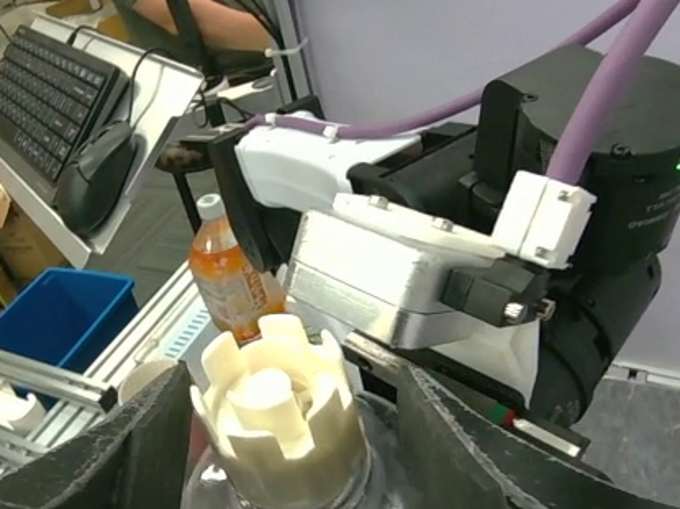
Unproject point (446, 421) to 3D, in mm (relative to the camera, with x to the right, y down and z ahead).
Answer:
(18, 28, 106)

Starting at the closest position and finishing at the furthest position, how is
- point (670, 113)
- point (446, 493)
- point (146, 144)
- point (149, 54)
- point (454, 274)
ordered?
point (446, 493) → point (454, 274) → point (670, 113) → point (146, 144) → point (149, 54)

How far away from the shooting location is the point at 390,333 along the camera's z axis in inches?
5.85

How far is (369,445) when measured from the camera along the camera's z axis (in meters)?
0.141

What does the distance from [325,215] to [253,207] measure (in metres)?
0.346

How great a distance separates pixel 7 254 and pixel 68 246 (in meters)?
2.086

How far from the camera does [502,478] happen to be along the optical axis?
8.3 cm

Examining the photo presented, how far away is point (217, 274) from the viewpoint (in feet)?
2.559

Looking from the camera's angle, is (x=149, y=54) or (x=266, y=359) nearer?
(x=266, y=359)

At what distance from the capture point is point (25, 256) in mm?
2342

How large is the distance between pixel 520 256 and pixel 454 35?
1.750 ft

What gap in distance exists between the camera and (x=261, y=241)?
0.513 meters

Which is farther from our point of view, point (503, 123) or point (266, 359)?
point (503, 123)

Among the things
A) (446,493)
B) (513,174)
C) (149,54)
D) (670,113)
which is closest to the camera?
(446,493)

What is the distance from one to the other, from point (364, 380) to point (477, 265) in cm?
7.4

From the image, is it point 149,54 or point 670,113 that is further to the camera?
point 149,54

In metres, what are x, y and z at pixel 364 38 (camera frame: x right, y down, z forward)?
(0.024, -0.221, 0.674)

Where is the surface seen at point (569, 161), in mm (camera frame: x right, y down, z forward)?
(50, -20, 145)

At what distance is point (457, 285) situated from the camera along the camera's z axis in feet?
0.484

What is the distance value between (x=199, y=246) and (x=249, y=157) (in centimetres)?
35.2

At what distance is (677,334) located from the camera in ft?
2.394

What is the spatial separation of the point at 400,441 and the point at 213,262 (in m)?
0.659

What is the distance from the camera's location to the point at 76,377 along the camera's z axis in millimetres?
833
